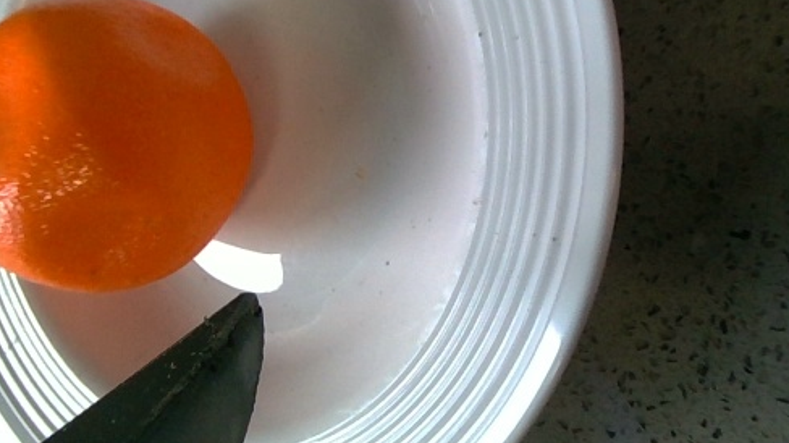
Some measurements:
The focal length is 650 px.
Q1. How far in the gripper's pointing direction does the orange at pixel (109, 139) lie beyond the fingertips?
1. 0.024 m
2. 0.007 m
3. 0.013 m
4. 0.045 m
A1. 4.

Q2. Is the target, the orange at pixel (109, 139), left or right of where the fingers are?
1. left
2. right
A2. 1.

